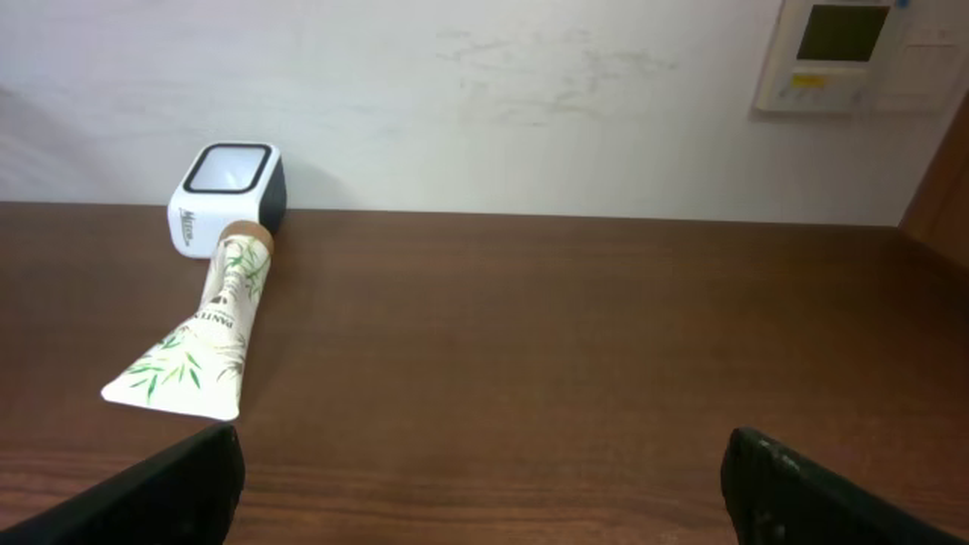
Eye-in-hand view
- Fingertips to the white tube: how far?
A. 61.3 centimeters
B. 28.8 centimeters
- B. 28.8 centimeters
